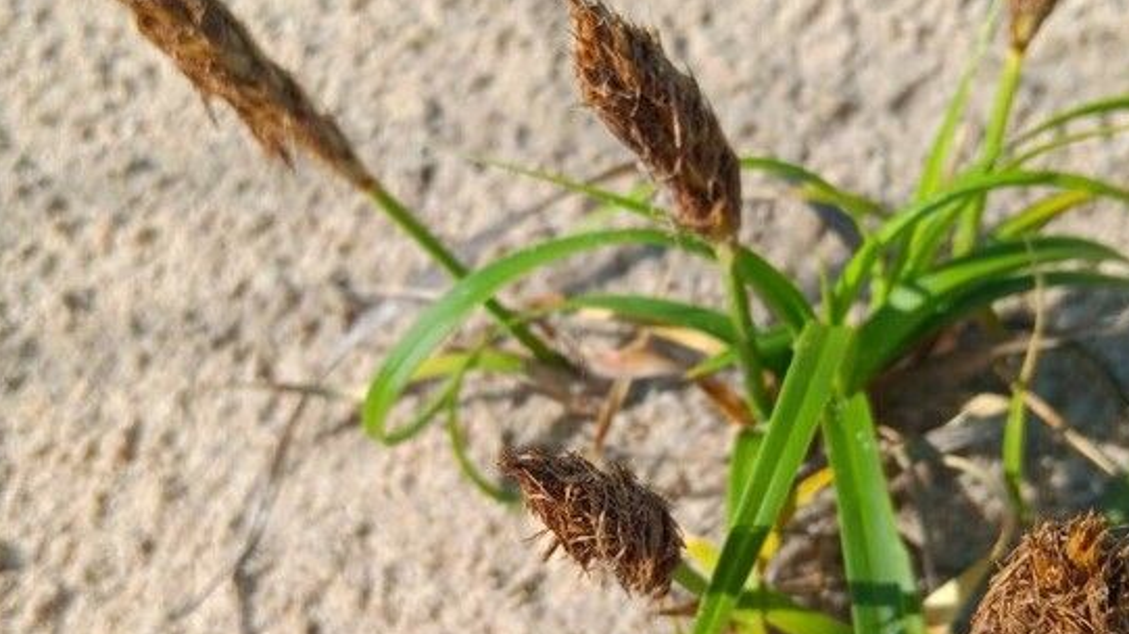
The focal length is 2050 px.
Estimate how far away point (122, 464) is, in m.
0.279
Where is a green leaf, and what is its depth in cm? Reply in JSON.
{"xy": [883, 618], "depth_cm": 23.1}
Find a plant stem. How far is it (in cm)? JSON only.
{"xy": [460, 272], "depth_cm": 25.7}
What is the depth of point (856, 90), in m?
0.299
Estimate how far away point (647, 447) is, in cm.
27.5
